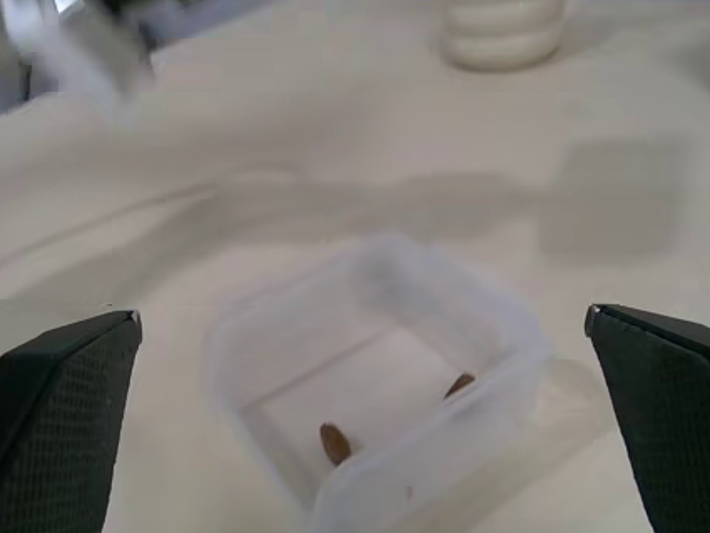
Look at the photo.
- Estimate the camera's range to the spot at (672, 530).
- 8.2 cm
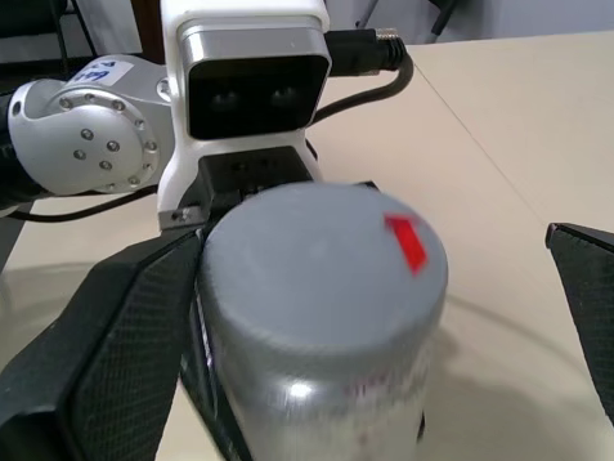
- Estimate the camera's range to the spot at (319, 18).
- 14.2 cm
